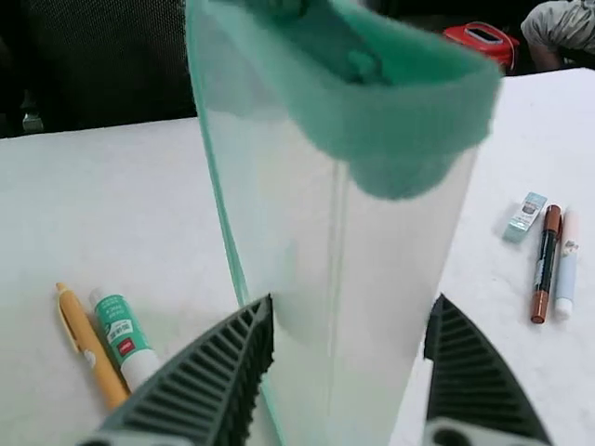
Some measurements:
In this photo, does the white pen located at (x=564, y=265) lie less than 0.15 m from the point the shot was taken from? Yes or no?

no

Given 0.6 m, is the spot at pixel (x=47, y=194) nearer the camera than that? Yes or no?

yes

How far is the spot at pixel (x=64, y=232) from me, looking through this camera? A rough figure will do.

The spot at pixel (x=64, y=232) sits 0.36 m from the camera.

Need depth of the brown pen located at (x=544, y=265) from the camera. A rough figure will do.

From the lens, the brown pen located at (x=544, y=265) is about 0.32 m away.

Is the spot at pixel (x=551, y=393) more remote from the camera than the spot at pixel (x=23, y=312)? Yes or no?

no

The spot at pixel (x=515, y=162) — depth? A rough figure will do.

The photo places the spot at pixel (x=515, y=162) at a depth of 0.42 m.

Give me the range from the camera to the spot at pixel (x=103, y=163). A rough figure will do.

The camera's distance to the spot at pixel (x=103, y=163) comes out to 0.43 m.

